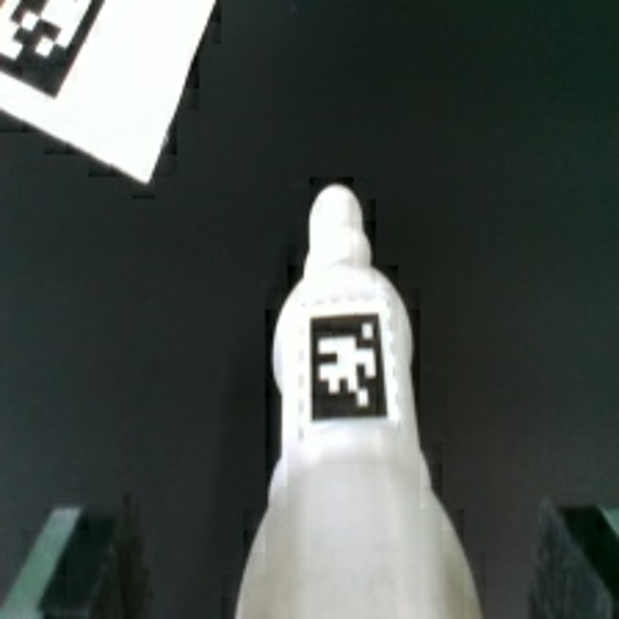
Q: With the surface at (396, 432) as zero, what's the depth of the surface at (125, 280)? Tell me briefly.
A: Roughly 2.4 inches farther from the camera.
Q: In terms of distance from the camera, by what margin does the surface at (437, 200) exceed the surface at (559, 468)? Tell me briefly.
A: About 1.4 inches.
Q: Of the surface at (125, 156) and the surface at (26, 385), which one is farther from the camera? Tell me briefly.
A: Farther: the surface at (125, 156)
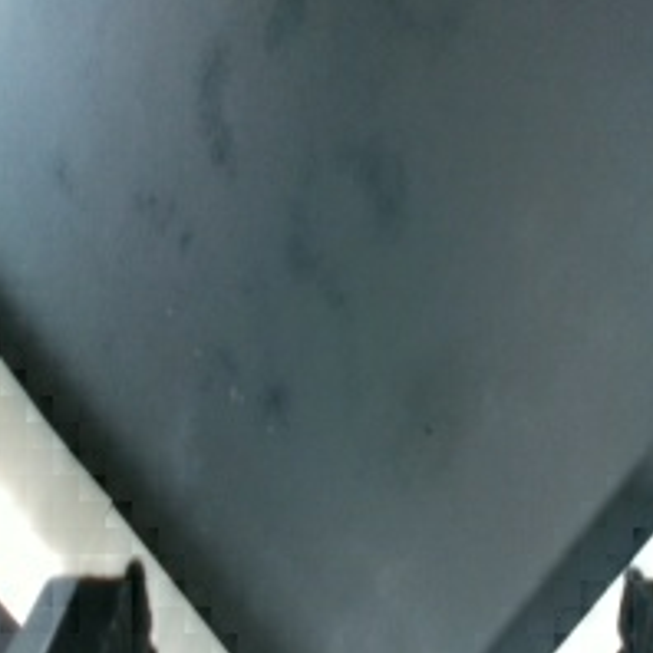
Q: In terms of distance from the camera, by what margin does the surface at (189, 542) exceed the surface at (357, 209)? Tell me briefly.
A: About 1.5 inches.
